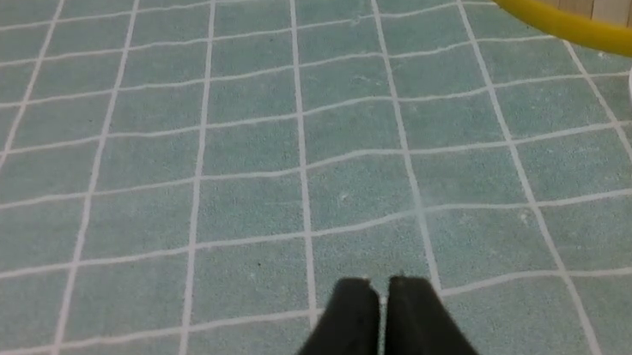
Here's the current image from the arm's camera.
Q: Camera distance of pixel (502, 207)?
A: 31 cm or so.
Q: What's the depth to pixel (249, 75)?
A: 40 cm.
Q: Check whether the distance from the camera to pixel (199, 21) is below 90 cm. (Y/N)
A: Y.
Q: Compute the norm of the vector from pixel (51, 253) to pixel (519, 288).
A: Around 18 cm, point to point.
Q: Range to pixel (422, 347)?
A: Roughly 9 cm from the viewpoint.
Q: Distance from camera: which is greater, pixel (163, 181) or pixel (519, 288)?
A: That would be pixel (163, 181).
